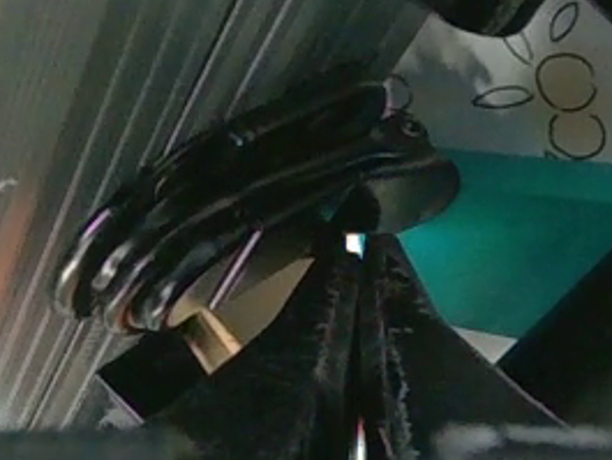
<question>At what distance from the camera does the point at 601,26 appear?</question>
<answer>135 mm</answer>
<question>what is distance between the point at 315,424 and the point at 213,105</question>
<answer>40 mm</answer>
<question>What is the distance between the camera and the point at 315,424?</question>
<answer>82 mm</answer>
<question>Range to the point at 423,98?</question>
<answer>159 mm</answer>
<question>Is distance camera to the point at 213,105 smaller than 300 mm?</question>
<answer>Yep</answer>
